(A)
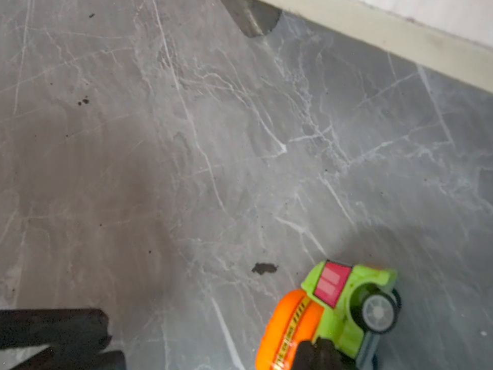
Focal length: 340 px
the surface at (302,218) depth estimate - 0.141 m
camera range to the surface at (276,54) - 0.162 m
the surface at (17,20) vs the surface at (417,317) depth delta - 0.132 m
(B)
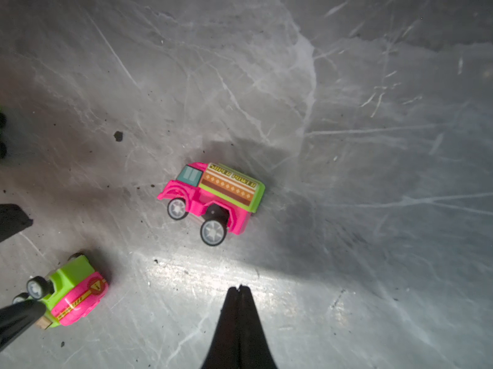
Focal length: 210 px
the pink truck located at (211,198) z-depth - 0.105 m
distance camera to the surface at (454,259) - 0.114 m
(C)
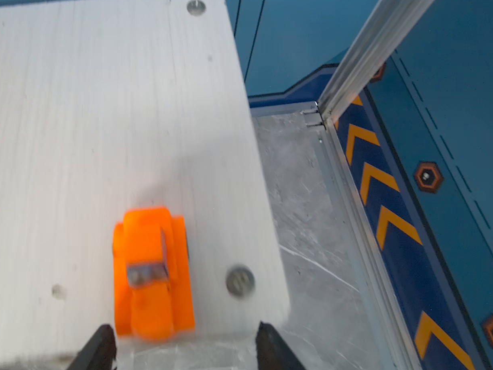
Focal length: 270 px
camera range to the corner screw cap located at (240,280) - 0.116 m
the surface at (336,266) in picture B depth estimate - 0.123 m
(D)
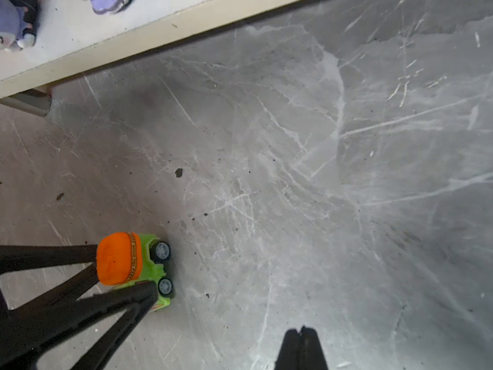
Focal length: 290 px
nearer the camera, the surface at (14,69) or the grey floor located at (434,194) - The grey floor located at (434,194)
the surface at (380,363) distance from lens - 0.131 m
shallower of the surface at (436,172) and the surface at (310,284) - The surface at (436,172)
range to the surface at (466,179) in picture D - 0.118 m
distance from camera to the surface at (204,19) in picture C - 0.171 m
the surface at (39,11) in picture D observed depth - 0.248 m
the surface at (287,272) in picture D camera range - 0.166 m
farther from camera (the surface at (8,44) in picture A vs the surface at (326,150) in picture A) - The surface at (8,44) in picture A
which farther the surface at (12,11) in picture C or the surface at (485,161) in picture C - The surface at (485,161) in picture C
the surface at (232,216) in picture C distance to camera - 0.126 m
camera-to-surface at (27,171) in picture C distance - 0.115 m
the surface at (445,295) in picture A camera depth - 0.113 m
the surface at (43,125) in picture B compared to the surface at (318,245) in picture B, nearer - The surface at (318,245) in picture B
